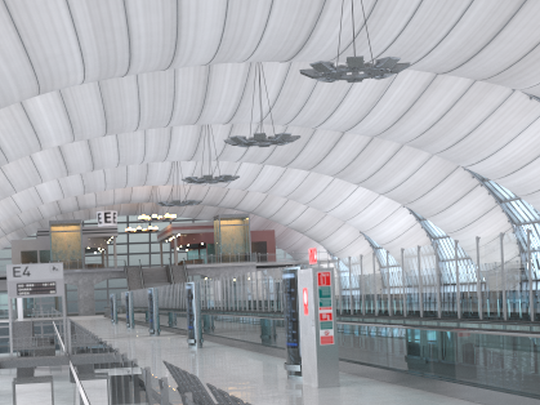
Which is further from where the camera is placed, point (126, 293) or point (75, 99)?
point (75, 99)

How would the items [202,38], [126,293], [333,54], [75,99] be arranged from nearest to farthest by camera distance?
[202,38] < [333,54] < [126,293] < [75,99]

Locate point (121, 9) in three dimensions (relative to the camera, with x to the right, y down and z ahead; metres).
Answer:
(-5.64, -7.29, 43.98)

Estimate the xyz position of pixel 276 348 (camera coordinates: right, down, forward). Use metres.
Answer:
(0.15, 3.36, 26.07)

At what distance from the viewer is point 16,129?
2460 inches

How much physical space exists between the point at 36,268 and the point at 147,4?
1555 centimetres

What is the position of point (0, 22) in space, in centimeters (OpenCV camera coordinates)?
(-993, -659, 4249)

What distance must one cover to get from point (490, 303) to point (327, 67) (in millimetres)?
23832

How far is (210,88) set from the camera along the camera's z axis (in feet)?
210

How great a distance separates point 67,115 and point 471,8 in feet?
82.5

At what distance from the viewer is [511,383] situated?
1319 cm

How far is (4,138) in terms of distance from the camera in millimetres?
62741

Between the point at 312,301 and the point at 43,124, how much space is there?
157 feet

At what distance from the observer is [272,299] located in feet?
114

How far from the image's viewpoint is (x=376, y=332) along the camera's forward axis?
18.5 meters

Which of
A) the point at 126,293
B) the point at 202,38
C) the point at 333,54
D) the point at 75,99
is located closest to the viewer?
the point at 202,38

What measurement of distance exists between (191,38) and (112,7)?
4419 millimetres

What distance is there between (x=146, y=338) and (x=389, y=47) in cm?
1733

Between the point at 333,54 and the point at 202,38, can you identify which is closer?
the point at 202,38

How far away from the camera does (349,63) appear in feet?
132

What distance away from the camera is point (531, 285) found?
53.2ft

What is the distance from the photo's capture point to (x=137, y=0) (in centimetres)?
4375
